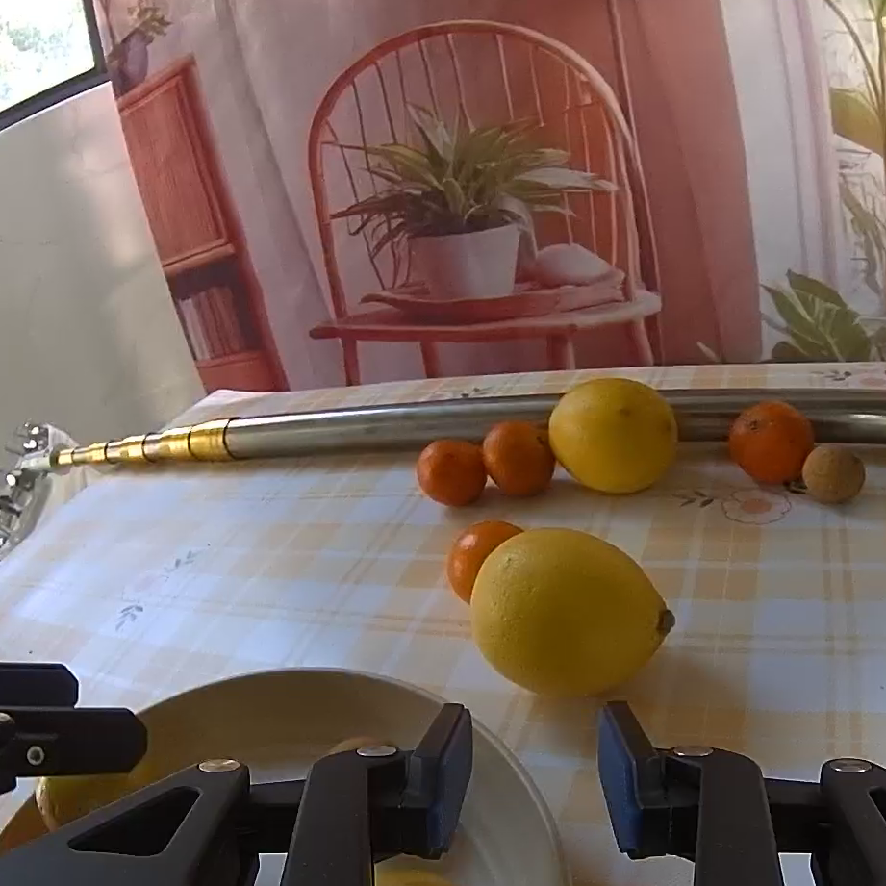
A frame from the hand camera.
object width the plump dimpled lemon seen at <568, 614> - 5.8 centimetres.
the small brown fruit seen at <835, 474> vs the plump dimpled lemon seen at <568, 614> closest - The plump dimpled lemon.
